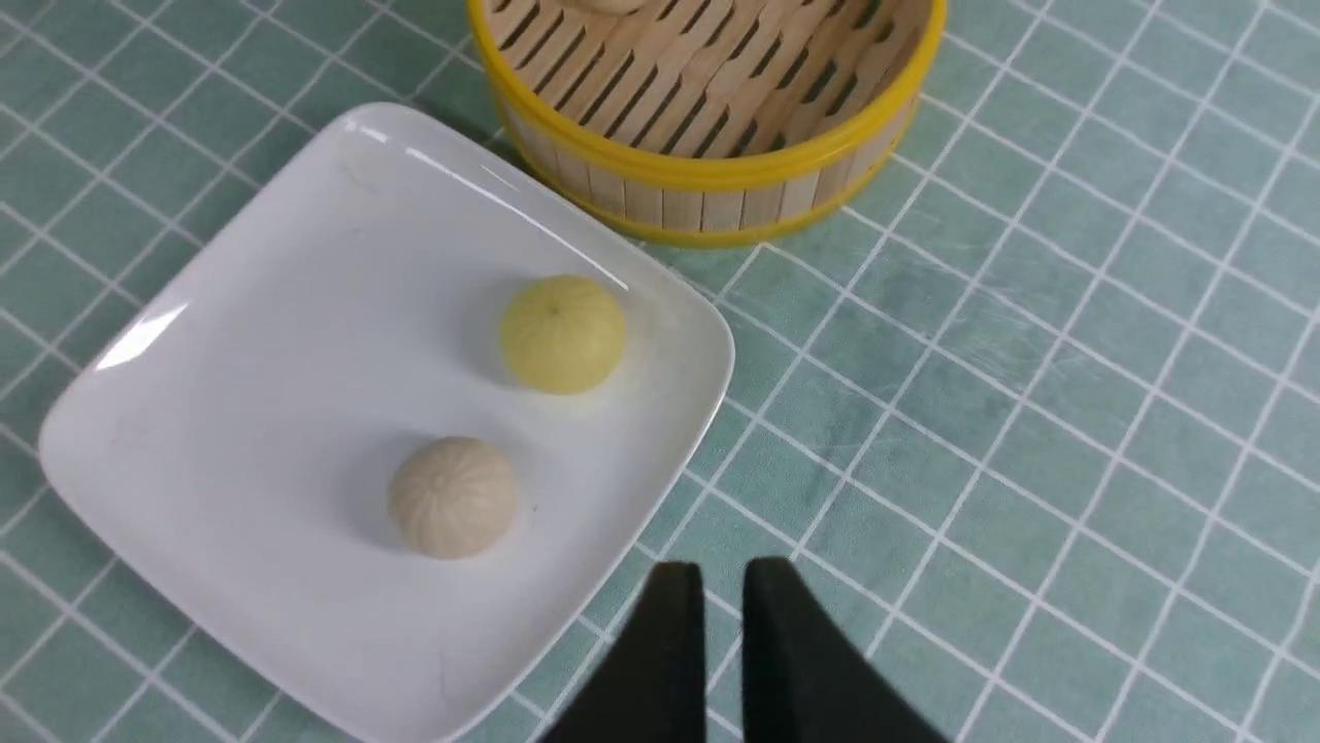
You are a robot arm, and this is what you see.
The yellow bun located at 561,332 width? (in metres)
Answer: 0.056 metres
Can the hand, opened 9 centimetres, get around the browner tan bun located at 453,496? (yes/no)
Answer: yes
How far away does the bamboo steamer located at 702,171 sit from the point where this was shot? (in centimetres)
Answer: 40.8 centimetres
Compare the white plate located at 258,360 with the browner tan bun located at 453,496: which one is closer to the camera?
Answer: the browner tan bun
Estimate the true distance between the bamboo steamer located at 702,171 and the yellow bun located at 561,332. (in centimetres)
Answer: 9.3 centimetres
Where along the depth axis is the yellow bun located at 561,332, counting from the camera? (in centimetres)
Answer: 40.0 centimetres
